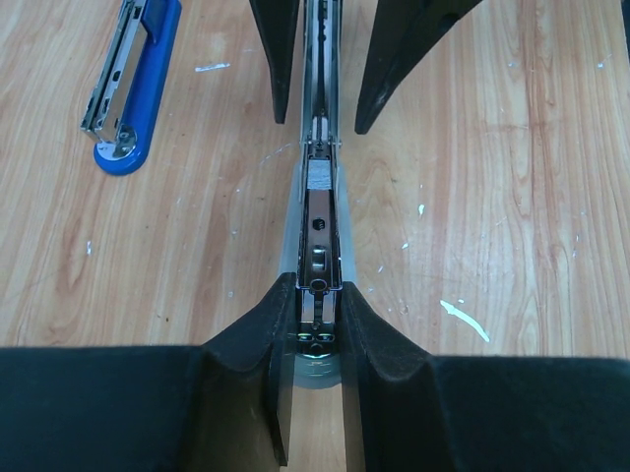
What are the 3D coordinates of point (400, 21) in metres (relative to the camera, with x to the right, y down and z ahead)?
(0.033, -0.092, 0.161)

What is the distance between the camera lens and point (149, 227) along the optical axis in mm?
254

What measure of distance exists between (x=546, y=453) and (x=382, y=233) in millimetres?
213

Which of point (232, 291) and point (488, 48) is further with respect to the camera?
point (488, 48)

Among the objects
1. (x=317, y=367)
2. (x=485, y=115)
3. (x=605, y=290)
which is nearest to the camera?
(x=317, y=367)

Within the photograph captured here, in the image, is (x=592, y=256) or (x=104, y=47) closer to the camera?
(x=592, y=256)

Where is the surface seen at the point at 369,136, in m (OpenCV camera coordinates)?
(0.033, -0.070, 0.260)

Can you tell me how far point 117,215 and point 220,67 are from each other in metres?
0.132

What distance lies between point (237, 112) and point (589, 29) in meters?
0.257

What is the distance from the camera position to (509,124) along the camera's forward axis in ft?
0.835

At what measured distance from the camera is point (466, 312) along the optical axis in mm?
223

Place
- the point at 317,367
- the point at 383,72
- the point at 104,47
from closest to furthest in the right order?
the point at 317,367
the point at 383,72
the point at 104,47

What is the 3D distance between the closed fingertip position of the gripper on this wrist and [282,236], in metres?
0.100

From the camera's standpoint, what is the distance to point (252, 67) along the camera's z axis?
28.4cm

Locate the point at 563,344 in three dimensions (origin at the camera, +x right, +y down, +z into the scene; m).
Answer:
(0.136, 0.059, 0.213)

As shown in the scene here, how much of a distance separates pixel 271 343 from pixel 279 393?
0.70 inches

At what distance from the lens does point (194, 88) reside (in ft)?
0.928

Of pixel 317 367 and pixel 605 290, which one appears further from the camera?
pixel 605 290

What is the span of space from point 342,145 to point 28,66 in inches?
10.26

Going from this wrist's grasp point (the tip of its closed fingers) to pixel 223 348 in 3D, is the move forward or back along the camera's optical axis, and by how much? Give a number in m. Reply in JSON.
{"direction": "back", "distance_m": 0.071}

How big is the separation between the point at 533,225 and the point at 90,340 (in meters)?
0.281

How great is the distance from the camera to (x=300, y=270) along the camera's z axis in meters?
0.146

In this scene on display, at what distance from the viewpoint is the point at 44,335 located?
238mm

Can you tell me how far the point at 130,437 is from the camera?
0.030m

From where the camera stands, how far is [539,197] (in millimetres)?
238

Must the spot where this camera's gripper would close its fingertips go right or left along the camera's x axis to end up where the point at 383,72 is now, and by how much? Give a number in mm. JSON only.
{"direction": "right", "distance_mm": 30}

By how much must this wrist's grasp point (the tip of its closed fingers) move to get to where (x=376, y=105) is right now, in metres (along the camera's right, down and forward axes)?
(0.029, -0.087, 0.046)
